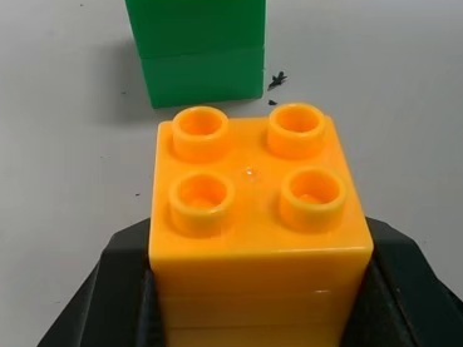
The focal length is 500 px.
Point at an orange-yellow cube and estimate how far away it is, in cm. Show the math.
Location: (257, 234)
Opposite edges: (148, 243), (370, 237)
Apparent size = √((370 - 148)² + (243 - 237)²) = 222 px
True size ≈ 3.2 cm
Distance = focal length · true size / apparent size = 500 · 3.2 / 222 = 7.2 cm
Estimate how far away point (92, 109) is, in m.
0.145
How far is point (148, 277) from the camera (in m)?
0.070
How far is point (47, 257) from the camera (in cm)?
11.7
